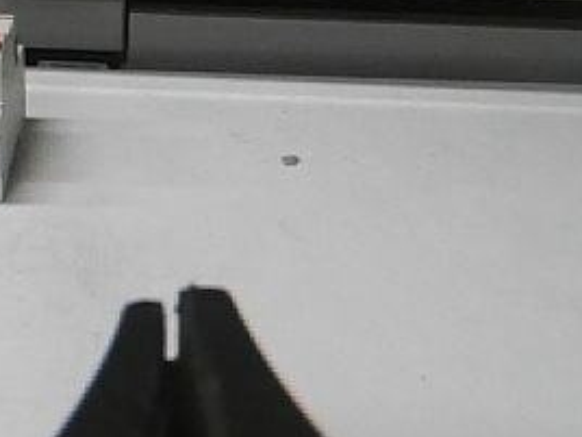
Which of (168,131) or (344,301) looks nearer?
(344,301)

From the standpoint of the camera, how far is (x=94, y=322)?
40.2 centimetres

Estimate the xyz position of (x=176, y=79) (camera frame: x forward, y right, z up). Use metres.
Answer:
(0.573, -0.061, 0.075)

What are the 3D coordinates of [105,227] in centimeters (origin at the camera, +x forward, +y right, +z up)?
(45.3, -7.9, -0.4)

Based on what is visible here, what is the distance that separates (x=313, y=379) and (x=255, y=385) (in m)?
0.299

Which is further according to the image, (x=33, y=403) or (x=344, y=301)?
(x=344, y=301)

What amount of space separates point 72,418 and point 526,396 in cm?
32.6

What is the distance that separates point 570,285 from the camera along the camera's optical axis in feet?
1.483

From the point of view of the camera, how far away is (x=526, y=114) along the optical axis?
574 millimetres

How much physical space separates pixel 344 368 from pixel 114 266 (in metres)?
0.102

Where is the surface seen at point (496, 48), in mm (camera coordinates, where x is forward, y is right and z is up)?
(593, 111, 93)

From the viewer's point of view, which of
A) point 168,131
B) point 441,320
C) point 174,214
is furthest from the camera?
point 168,131

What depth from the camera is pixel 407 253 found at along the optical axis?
46.0 cm

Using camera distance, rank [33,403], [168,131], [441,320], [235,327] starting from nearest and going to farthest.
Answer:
[235,327] < [33,403] < [441,320] < [168,131]

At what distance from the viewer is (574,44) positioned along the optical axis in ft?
1.954

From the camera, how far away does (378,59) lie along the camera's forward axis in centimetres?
59.0

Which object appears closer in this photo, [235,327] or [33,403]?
[235,327]

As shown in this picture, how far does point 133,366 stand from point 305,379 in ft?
0.971

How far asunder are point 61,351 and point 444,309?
148mm

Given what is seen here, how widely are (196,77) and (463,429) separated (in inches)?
10.60

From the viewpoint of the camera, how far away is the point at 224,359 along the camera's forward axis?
3.86 inches

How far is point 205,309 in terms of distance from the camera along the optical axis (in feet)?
0.366

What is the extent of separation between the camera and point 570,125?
569 mm
